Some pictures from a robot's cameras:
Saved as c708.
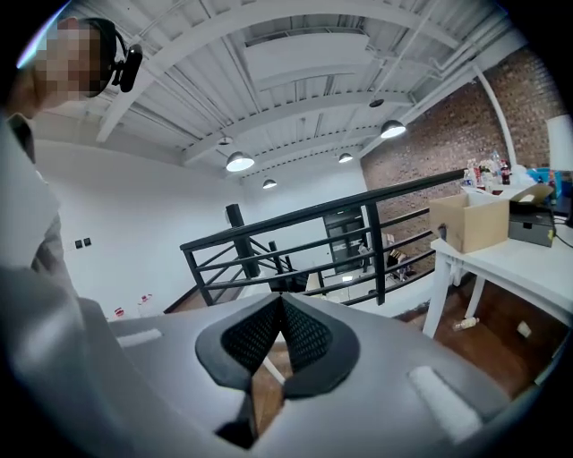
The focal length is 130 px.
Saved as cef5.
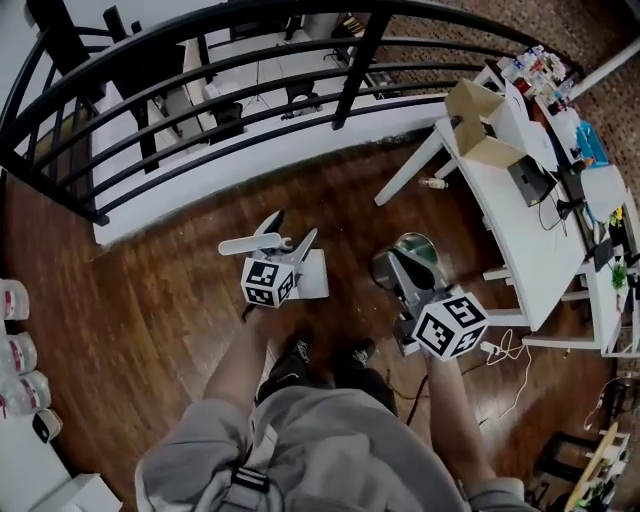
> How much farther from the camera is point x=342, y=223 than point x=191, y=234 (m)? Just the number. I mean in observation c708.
3.59
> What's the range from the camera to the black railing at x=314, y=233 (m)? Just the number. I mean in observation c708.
5.93
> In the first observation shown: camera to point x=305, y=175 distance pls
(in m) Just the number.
5.62
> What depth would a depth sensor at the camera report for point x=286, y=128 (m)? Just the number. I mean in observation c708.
3.07
